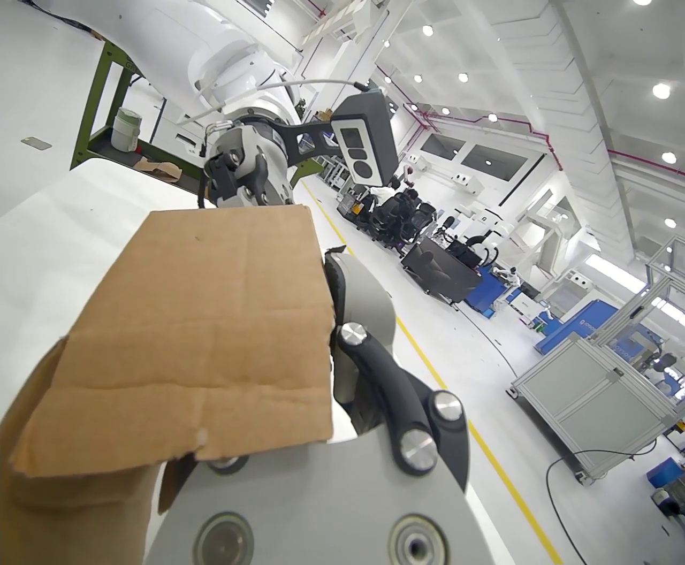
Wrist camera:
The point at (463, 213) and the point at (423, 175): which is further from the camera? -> point at (423, 175)
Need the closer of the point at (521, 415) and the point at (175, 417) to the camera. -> point at (175, 417)
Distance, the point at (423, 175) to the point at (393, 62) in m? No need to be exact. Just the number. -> 3.0
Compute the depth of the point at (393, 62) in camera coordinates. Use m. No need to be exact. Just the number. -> 6.6
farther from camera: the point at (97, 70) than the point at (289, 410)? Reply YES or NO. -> YES
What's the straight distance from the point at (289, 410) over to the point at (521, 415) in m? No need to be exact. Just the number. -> 3.3
